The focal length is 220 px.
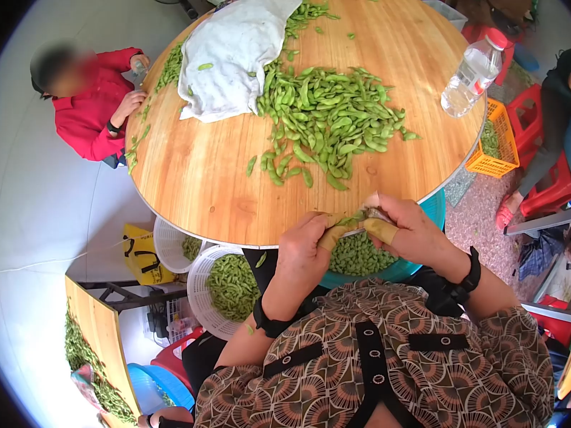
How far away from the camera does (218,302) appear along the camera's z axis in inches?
39.06

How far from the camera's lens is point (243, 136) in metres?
0.42

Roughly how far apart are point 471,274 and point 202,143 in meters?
0.55

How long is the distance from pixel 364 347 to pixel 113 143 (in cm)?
96.8

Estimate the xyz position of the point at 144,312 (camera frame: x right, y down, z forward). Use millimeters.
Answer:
(-908, 627, 1084)

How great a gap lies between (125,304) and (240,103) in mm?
782

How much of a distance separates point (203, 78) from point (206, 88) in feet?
0.11

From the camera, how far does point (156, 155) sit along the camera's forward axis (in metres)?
0.50

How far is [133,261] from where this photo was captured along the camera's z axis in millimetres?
963

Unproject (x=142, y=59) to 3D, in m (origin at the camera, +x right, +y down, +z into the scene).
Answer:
(-0.523, -0.541, 0.508)

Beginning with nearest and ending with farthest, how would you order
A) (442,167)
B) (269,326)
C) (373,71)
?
(269,326), (442,167), (373,71)

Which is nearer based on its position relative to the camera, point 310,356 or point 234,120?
point 310,356

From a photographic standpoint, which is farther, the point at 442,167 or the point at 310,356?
the point at 442,167

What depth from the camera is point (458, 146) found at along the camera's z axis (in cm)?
30.3

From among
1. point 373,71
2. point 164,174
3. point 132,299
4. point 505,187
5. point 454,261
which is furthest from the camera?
point 505,187

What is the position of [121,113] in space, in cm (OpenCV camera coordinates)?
(-60.1, -35.6, 56.5)

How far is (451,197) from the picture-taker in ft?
3.08

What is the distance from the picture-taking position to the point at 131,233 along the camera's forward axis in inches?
42.31

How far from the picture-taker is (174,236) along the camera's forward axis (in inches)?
48.54

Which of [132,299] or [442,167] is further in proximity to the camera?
[132,299]

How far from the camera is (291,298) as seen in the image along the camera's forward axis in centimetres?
26.5

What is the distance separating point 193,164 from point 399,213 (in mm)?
416

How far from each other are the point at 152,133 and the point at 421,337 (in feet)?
2.40
